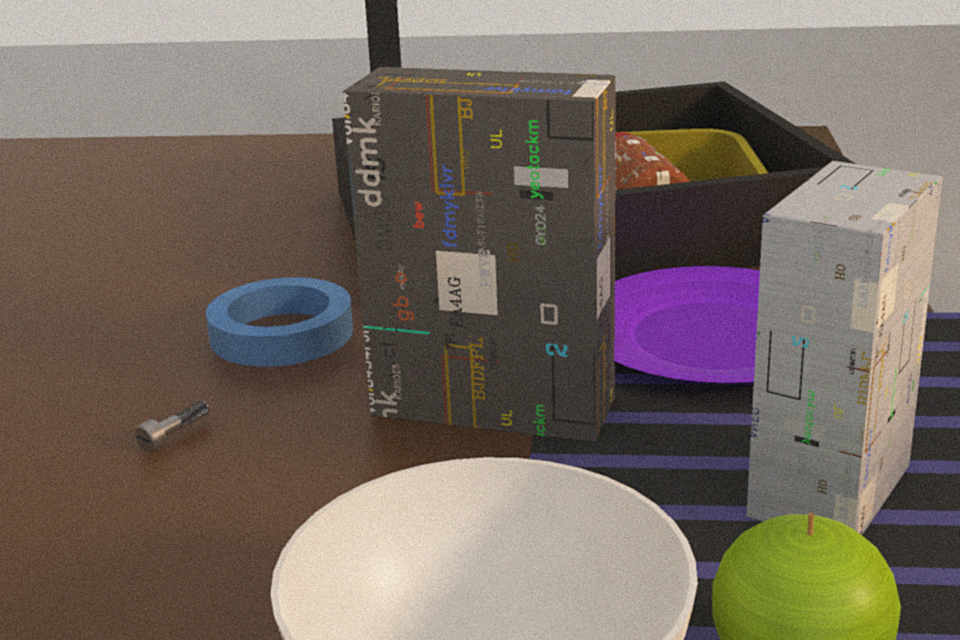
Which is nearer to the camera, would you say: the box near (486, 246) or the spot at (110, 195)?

box near (486, 246)

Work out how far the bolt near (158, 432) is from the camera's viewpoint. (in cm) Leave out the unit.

80.2

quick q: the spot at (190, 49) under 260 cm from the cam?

No.

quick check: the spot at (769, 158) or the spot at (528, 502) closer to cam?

spot at (528, 502)

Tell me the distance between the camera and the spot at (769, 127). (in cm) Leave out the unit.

116.8

